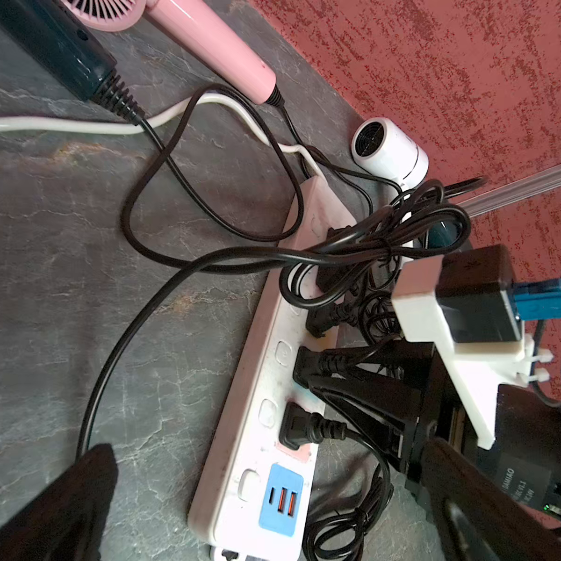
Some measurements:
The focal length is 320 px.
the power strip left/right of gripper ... Left.
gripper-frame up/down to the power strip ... Down: 112 mm.
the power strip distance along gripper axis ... 54 mm.
